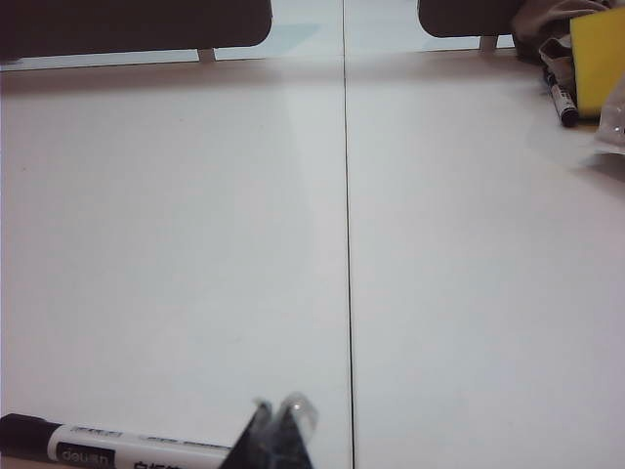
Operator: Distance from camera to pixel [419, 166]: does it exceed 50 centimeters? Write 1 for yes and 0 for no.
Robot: 0
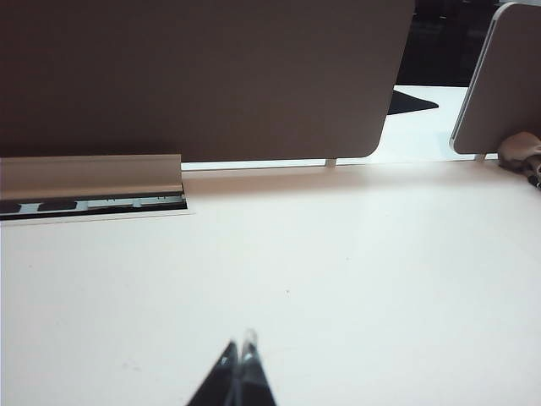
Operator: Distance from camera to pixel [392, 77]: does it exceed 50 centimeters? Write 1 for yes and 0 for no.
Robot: 1
